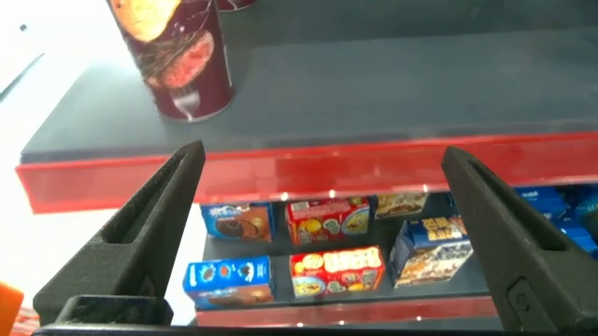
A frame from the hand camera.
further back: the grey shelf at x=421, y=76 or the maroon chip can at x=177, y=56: the grey shelf
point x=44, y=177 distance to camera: 21.8 cm
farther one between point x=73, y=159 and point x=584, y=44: point x=584, y=44
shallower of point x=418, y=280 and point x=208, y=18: point x=208, y=18
